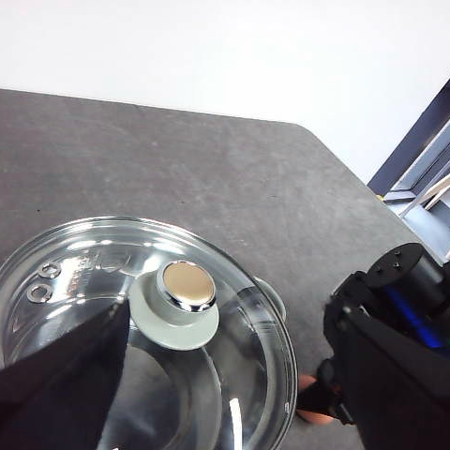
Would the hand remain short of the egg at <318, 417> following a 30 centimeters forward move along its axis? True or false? False.
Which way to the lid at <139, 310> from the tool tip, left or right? Should be left.
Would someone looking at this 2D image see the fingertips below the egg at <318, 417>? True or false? False.
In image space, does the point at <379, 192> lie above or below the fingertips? In the photo, the point at <379, 192> is above the fingertips.
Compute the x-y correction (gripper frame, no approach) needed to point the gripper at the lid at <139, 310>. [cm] Move 6.2 centimeters to the left and 8.5 centimeters down.
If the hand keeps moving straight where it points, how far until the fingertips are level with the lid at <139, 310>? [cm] About 13.8 centimeters along the axis.
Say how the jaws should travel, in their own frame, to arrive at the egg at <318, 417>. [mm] The hand-frame displacement from the fingertips to the egg at <318, 417> is 99 millimeters to the right, 295 millimeters down and 256 millimeters forward.
